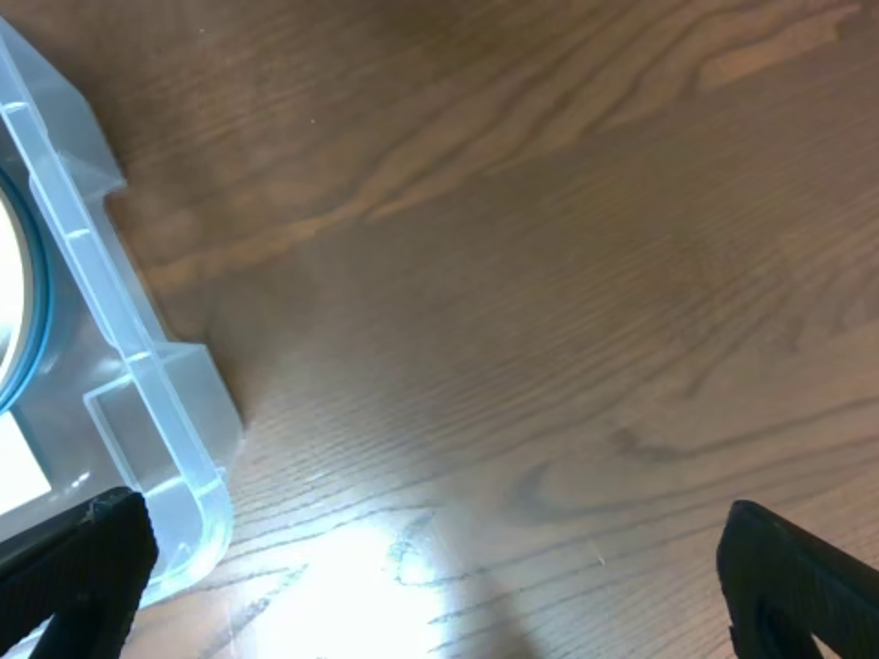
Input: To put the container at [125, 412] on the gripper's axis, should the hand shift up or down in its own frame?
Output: down
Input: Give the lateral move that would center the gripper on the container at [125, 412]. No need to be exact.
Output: left: 18 centimeters
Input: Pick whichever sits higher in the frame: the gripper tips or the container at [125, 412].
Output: the container at [125, 412]
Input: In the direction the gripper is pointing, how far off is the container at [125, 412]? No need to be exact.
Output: 22 centimeters
